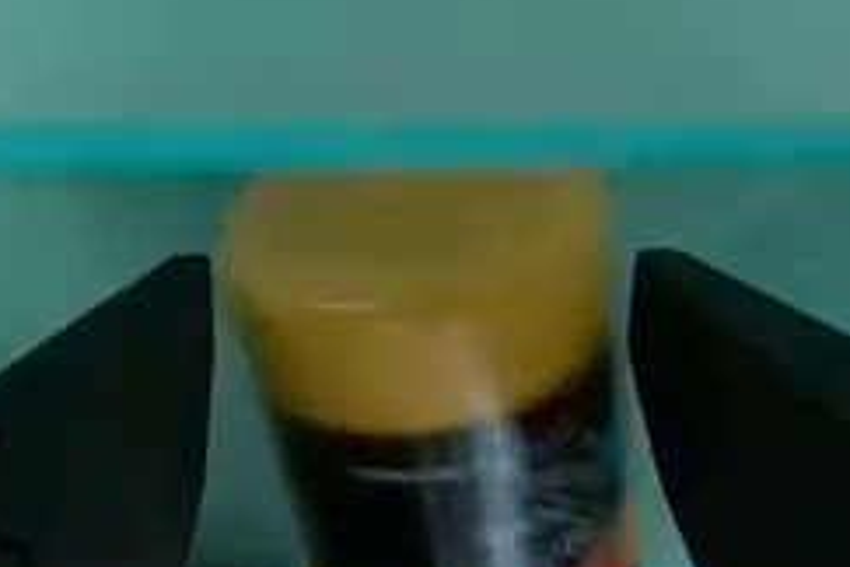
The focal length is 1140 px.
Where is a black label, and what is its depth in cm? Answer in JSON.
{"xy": [435, 519], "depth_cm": 8.7}
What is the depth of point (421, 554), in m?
0.088
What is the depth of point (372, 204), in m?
0.092
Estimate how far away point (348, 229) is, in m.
0.089
